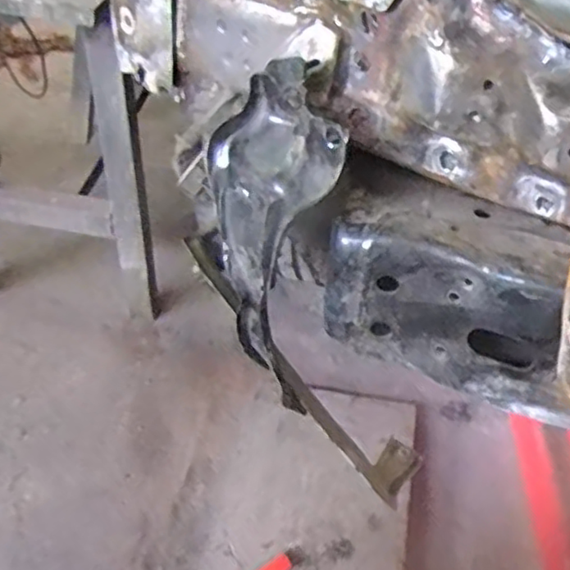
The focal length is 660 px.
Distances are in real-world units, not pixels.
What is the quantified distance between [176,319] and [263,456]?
0.364m

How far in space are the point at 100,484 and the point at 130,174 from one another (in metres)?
0.487

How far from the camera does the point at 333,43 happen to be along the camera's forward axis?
1.309ft

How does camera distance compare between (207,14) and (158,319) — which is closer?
(207,14)

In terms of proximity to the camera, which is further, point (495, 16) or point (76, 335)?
point (76, 335)

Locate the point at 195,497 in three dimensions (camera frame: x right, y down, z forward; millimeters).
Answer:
(-134, 323, 1036)

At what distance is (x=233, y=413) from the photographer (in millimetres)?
1149

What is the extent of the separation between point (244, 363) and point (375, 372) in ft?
0.786

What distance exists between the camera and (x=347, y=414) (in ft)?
3.641

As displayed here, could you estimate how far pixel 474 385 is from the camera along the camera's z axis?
0.424 meters

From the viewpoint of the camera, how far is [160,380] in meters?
1.178

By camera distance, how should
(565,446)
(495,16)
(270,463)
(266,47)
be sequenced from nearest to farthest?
(495,16) < (266,47) < (565,446) < (270,463)

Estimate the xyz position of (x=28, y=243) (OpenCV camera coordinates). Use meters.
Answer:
(-0.518, -0.085, 1.390)

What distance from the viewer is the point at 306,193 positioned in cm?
38.4

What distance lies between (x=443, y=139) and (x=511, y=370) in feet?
0.489

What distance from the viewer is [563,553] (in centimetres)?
80.6

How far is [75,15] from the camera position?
2.766 ft

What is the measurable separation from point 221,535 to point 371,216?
2.228 feet

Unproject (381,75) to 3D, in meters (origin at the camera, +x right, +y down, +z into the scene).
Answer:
(0.057, -0.124, 0.380)

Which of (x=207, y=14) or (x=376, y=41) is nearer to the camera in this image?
(x=376, y=41)

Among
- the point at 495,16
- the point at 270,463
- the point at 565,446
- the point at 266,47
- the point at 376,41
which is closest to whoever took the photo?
the point at 495,16

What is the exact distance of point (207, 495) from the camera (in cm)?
103.6

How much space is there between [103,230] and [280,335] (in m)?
0.393
